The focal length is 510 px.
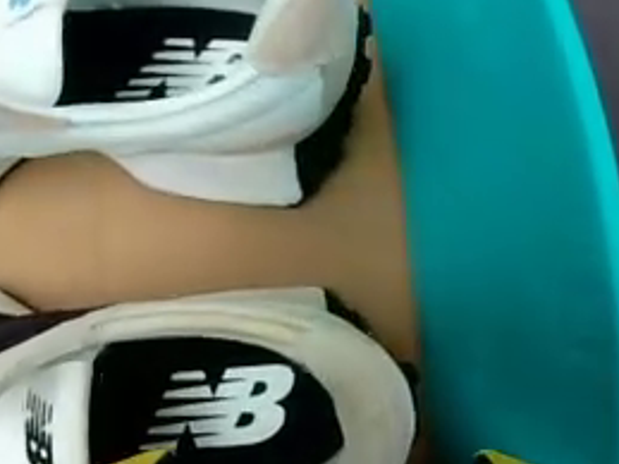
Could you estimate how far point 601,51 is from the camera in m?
0.289

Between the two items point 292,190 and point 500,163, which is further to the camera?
point 292,190

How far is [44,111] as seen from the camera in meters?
0.126

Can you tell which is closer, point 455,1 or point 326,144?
point 455,1

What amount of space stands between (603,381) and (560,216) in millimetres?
46

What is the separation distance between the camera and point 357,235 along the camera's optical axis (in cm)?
23.6

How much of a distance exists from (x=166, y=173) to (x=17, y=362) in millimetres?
114

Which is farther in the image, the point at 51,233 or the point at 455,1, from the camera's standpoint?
the point at 51,233

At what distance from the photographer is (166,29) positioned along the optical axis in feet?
0.640

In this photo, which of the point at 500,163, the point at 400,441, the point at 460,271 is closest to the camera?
the point at 400,441

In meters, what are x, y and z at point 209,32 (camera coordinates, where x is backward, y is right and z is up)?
(-0.196, -0.042, 0.084)

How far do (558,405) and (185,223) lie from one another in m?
0.171

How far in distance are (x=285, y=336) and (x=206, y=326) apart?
2.2 centimetres

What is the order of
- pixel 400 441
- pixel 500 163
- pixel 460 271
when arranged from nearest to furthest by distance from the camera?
1. pixel 400 441
2. pixel 500 163
3. pixel 460 271

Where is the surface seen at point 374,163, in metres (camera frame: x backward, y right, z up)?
(-0.244, 0.031, 0.034)

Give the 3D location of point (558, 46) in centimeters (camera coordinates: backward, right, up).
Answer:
(-11.7, 6.6, 5.1)

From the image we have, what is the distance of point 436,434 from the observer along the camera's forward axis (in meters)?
0.216

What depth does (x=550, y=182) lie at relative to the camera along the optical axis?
129 millimetres

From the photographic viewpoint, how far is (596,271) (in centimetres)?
11.2

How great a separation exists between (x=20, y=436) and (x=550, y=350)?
6.00 inches

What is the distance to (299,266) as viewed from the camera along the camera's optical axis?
0.754ft

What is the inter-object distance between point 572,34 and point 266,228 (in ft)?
0.510

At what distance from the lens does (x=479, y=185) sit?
0.170 m
